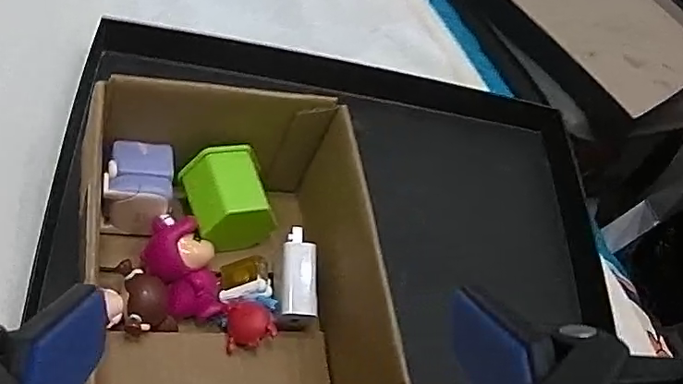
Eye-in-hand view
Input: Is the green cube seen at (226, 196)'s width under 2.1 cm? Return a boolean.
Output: false
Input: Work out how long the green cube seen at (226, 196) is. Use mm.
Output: 68 mm
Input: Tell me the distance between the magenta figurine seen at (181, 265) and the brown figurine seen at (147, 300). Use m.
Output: 0.028 m
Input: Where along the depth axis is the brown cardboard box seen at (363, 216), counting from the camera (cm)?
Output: 37.5 cm
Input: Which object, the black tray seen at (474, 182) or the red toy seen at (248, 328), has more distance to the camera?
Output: the black tray
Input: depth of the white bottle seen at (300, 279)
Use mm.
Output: 393 mm
